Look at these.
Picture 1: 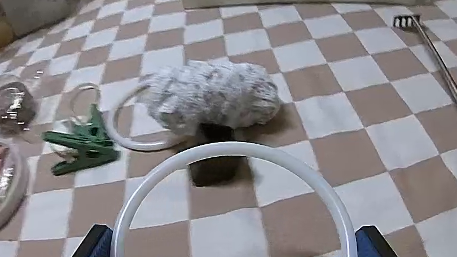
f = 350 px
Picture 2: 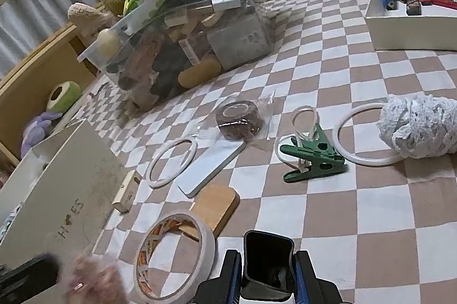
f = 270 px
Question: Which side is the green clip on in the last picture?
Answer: right

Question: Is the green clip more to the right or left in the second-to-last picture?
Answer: left

